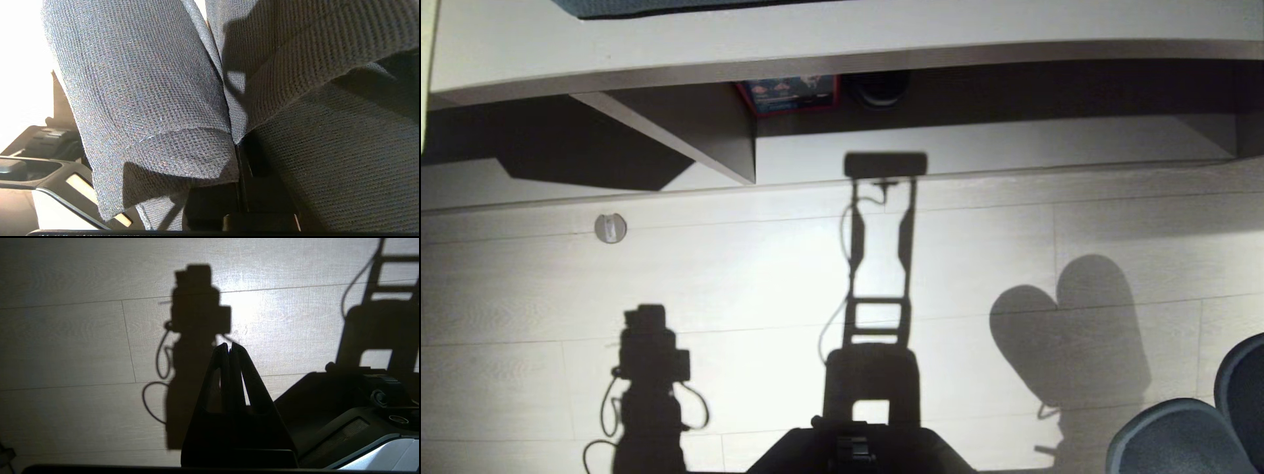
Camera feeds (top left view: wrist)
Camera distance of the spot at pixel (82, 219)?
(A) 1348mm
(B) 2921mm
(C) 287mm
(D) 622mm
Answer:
C
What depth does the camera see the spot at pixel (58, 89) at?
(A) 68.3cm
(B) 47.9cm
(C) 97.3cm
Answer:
B
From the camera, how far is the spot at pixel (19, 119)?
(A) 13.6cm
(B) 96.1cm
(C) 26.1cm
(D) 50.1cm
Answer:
D
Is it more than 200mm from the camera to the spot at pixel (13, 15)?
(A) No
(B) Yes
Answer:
B
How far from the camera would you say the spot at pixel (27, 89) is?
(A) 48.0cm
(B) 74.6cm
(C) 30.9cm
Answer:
A
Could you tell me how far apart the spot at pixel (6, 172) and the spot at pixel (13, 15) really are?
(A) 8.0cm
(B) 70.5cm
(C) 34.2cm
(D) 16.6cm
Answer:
C
